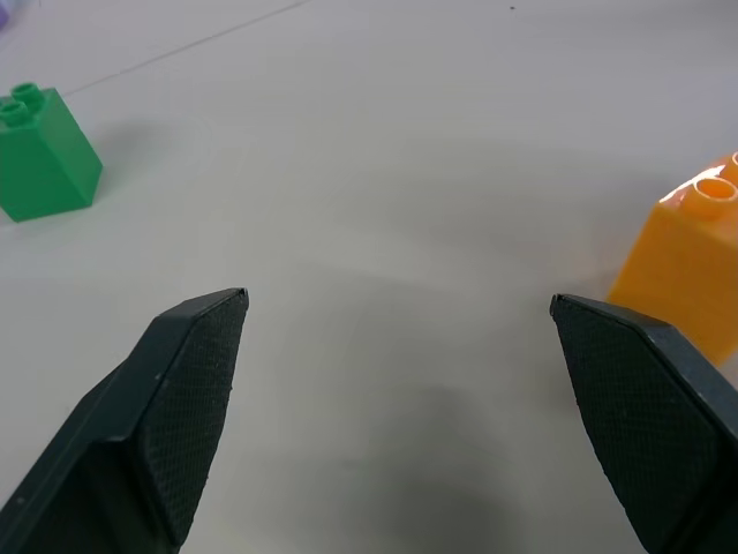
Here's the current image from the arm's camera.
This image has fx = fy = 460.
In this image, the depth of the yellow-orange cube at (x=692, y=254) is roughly ten centimetres.
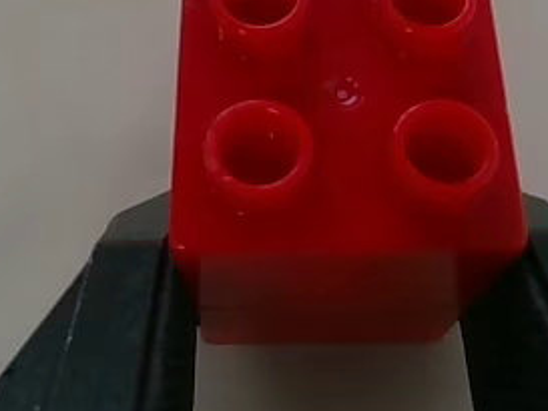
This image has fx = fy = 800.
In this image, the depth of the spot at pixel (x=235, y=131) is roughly seven centimetres.
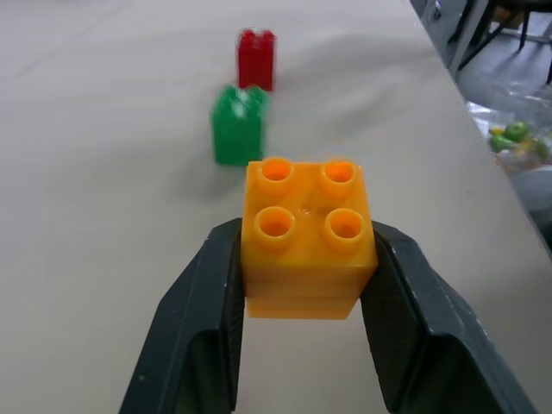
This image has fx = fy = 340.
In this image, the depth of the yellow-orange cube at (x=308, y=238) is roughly eight centimetres.
